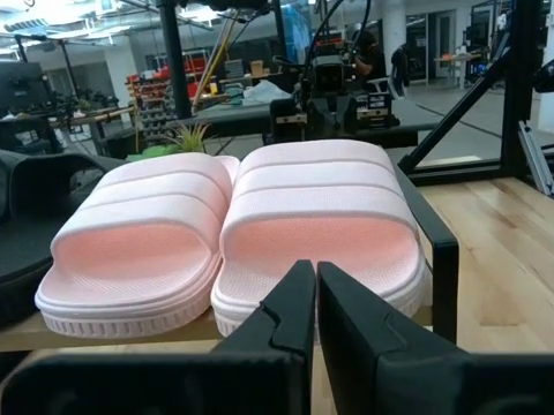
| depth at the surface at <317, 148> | 0.237 metres. |
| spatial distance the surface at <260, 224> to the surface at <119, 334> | 0.091 metres. |
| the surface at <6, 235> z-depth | 0.285 metres. |
